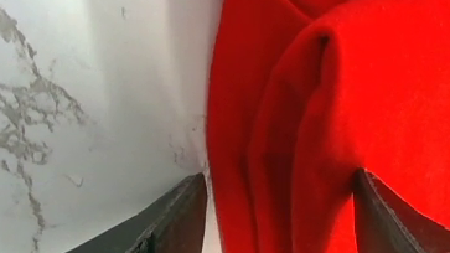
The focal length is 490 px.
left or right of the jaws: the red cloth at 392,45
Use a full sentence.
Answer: For alignment with the red cloth at 392,45, the direction of travel is right.
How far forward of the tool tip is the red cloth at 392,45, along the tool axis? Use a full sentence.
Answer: The red cloth at 392,45 lies ahead of the gripper tips, along the gripper axis, by 1.7 in.
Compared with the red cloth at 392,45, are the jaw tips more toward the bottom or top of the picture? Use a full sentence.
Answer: The jaw tips are nearer the bottom of the picture than the red cloth at 392,45.
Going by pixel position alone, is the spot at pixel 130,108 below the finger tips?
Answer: No.
